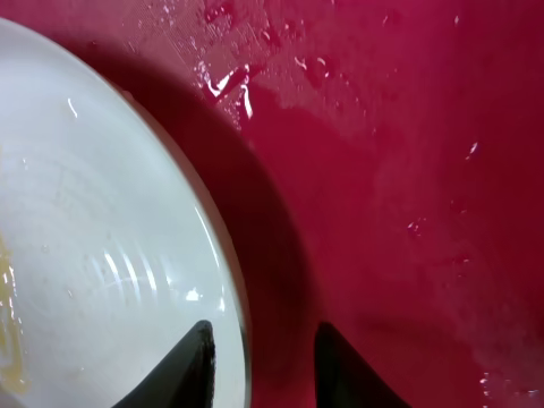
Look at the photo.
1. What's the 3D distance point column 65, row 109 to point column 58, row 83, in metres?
0.008 metres
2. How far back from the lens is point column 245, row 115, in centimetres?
10.0 centimetres
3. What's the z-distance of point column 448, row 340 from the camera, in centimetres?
9.8 centimetres
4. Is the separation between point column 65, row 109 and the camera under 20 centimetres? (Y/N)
Y
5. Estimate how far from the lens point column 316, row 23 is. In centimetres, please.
8.8 centimetres
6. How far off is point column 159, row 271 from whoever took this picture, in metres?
0.113 metres
